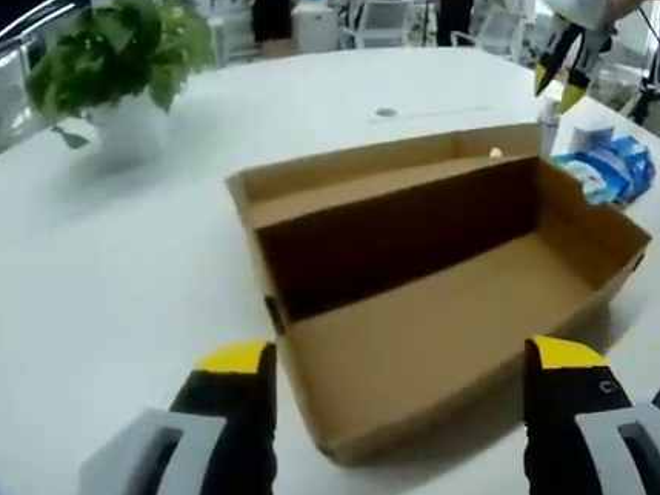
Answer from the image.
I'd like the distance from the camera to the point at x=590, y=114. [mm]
570
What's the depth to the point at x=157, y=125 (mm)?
497
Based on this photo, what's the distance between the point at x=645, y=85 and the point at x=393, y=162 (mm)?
944
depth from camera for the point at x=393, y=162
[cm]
40.0
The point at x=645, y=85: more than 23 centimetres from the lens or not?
yes
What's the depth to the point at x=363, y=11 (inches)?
80.8
